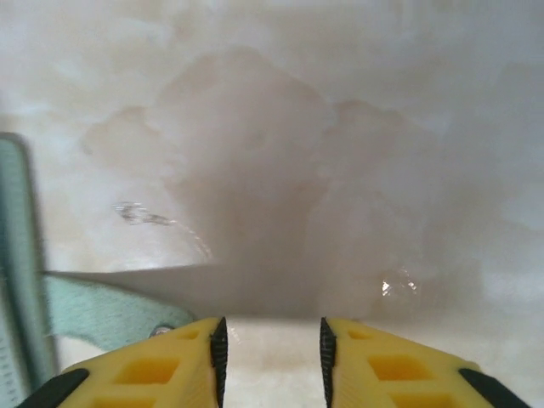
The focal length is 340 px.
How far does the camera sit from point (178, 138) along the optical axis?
0.303 feet

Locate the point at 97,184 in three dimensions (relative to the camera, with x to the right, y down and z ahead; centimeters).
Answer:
(-5.1, -0.7, 9.7)

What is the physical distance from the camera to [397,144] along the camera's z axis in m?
0.089

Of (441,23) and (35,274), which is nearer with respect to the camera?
(441,23)

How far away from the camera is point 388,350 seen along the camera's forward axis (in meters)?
0.071

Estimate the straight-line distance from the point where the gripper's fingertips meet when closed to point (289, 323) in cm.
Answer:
1.2

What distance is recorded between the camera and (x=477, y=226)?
0.304 ft

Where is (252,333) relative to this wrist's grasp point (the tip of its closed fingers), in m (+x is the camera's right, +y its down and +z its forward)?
(-0.007, 0.005, 0.013)

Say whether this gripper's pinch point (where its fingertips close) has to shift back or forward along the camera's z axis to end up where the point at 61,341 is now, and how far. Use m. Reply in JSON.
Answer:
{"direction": "forward", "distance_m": 0.018}

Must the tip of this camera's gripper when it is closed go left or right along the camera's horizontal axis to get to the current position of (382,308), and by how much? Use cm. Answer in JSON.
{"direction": "right", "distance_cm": 3.3}

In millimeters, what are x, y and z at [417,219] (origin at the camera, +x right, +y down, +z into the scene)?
(41, 3, 93)

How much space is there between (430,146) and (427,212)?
0.018 metres

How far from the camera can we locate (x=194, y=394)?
0.215 ft

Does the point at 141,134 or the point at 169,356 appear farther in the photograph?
the point at 141,134

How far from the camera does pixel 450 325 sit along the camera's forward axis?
10.1 centimetres

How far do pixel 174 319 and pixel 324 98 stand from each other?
0.262 ft

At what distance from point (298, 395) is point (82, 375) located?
0.074 meters

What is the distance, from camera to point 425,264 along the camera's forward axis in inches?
3.81

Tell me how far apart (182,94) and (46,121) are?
4.0 cm

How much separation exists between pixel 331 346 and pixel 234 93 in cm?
7.0

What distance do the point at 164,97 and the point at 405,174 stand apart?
0.069 meters

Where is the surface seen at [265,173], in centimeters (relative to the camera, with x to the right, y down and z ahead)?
(-0.2, -0.9, 9.3)

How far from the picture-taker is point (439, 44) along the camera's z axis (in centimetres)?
8.2

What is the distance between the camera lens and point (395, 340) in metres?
0.074
